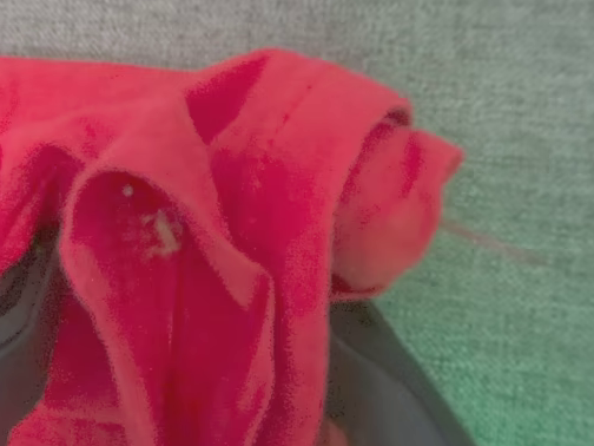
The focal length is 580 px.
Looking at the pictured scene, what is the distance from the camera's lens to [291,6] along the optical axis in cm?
9.8

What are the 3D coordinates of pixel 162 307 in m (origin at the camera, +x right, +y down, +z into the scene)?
(-0.020, 0.013, 0.089)

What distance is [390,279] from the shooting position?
0.090 metres

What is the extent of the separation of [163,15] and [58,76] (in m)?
0.021

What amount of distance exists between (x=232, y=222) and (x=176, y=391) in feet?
0.088

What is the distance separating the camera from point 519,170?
9.9 centimetres

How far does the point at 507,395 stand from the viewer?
0.101m

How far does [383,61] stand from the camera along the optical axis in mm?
98

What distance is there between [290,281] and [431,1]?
0.052 m

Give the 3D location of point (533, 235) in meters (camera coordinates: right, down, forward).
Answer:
(0.035, 0.001, 0.099)

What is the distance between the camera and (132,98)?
0.092 metres

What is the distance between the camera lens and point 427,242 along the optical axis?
0.090m

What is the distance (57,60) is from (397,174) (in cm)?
5.9

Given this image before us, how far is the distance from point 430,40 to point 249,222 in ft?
0.141

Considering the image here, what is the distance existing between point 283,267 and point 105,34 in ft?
0.177

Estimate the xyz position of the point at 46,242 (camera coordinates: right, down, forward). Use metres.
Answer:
(-0.040, 0.004, 0.089)

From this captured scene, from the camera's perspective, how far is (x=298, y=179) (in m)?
0.080

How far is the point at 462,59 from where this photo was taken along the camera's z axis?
0.322ft
